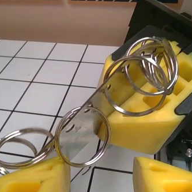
**Question:** How much more forward travel do the fingers need to be level with the flat metal strip at x=82, y=131? Answer in centimeters. Tell me briefly.
**Answer:** Still 1.0 cm.

**Question:** how much do we shift the wrist sideways to center the fingers on the flat metal strip at x=82, y=131
Answer in centimeters. Tell me briefly.
**Answer:** 0.8 cm left or so.

